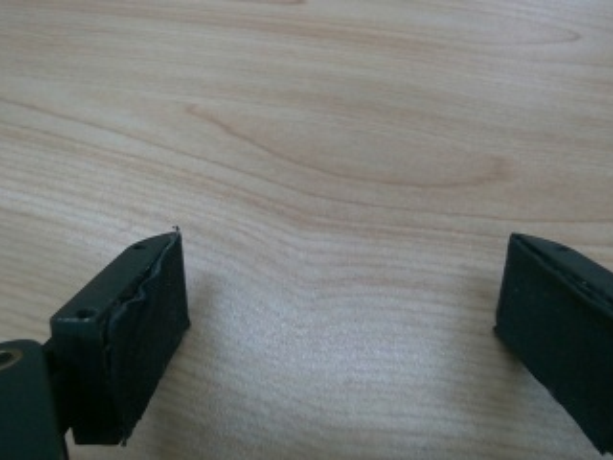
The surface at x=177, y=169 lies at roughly 12.1cm from the camera.
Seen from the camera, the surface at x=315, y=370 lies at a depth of 9.7cm.
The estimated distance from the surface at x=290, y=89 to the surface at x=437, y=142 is 5.0cm.
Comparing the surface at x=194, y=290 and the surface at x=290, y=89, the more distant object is the surface at x=290, y=89.
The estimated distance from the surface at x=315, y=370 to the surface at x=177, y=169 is 6.9cm.
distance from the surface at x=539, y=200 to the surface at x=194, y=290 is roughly 9.8cm
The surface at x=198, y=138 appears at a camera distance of 12.6cm.
